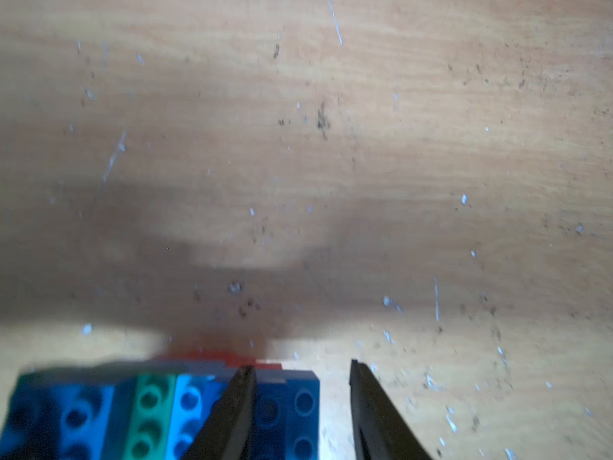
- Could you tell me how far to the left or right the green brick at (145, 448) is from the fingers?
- left: 5.8 centimeters
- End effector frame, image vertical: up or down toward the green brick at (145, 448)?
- down
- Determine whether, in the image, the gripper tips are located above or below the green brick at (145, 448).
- above
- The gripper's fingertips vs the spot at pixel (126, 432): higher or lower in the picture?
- higher
